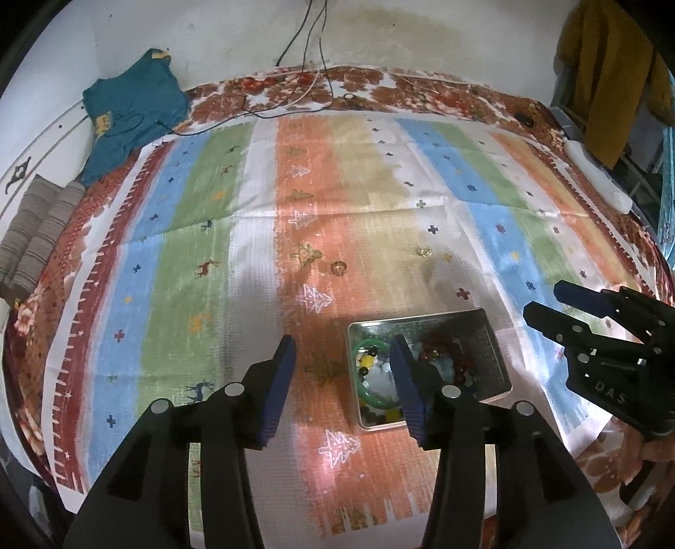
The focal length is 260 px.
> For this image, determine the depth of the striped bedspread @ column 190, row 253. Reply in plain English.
325 mm from the camera.
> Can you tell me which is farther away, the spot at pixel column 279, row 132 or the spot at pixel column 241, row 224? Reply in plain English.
The spot at pixel column 279, row 132 is deeper.
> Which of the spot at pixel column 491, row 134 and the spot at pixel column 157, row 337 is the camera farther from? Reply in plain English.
The spot at pixel column 491, row 134 is deeper.
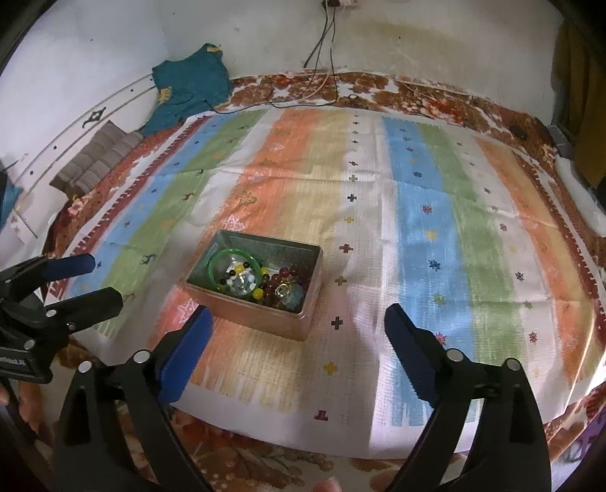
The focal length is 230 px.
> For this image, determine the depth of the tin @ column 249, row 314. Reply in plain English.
234 mm from the camera.
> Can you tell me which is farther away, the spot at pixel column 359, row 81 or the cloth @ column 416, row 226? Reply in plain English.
The spot at pixel column 359, row 81 is deeper.
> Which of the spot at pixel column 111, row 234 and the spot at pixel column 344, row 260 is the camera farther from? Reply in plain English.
The spot at pixel column 111, row 234 is deeper.
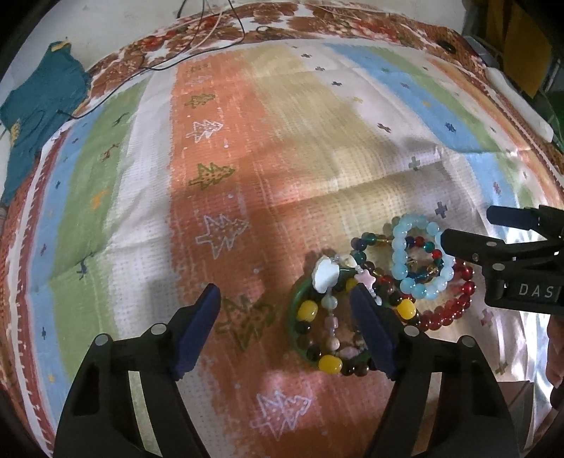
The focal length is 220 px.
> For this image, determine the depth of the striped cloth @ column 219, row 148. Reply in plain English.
196 mm from the camera.
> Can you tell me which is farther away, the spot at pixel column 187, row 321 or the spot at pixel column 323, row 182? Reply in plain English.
The spot at pixel column 323, row 182 is deeper.
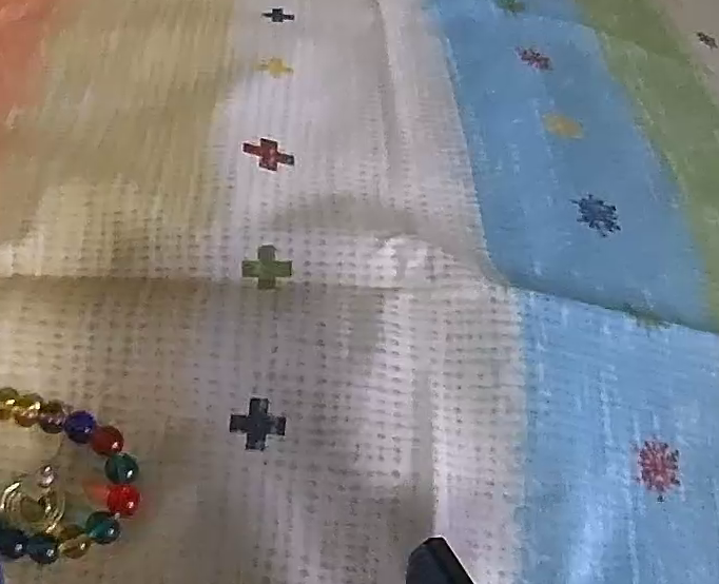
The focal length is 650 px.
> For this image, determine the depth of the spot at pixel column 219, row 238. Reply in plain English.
220 mm from the camera.
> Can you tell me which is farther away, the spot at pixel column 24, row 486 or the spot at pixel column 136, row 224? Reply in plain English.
The spot at pixel column 136, row 224 is deeper.
